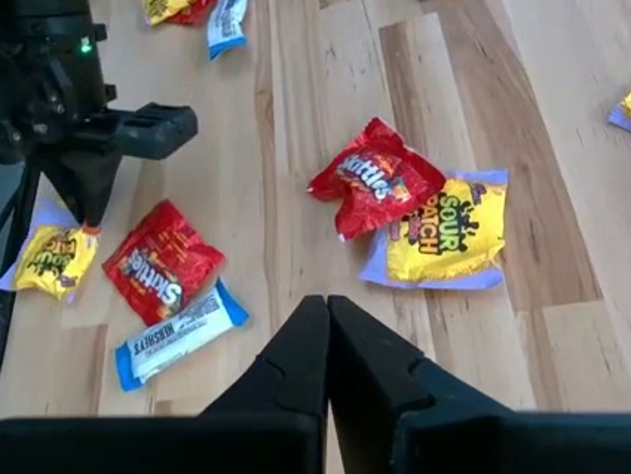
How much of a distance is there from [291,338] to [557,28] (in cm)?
33.4

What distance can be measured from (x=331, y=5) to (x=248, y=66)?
0.278ft

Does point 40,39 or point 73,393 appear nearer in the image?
point 40,39

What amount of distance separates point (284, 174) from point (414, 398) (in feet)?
0.954

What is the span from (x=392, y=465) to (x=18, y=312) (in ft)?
1.280

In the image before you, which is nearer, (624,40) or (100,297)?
(624,40)

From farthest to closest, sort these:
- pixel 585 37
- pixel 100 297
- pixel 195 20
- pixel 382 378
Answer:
1. pixel 195 20
2. pixel 100 297
3. pixel 585 37
4. pixel 382 378

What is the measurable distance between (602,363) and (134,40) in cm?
46.0

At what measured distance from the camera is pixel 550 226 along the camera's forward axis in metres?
0.278

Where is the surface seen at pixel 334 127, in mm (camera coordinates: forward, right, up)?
(348, 13, 79)

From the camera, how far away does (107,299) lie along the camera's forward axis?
0.346 m

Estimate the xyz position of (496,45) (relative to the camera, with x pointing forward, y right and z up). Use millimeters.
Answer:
(336, 123, 131)

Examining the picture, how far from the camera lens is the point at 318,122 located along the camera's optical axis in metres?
0.353

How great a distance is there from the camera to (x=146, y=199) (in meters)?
0.372

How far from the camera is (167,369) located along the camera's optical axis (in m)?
0.310

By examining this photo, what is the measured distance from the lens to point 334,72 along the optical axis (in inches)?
14.51

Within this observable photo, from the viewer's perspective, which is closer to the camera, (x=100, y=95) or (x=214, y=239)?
(x=100, y=95)

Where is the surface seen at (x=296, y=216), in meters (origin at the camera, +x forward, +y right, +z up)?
(0.328, -0.014, 0.014)

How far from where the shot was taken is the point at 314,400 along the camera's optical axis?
6.2 centimetres

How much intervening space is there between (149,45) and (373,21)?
0.216 m

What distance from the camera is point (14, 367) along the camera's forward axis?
1.135 ft

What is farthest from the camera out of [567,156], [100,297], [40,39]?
[100,297]

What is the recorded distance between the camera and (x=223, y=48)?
1.286 feet
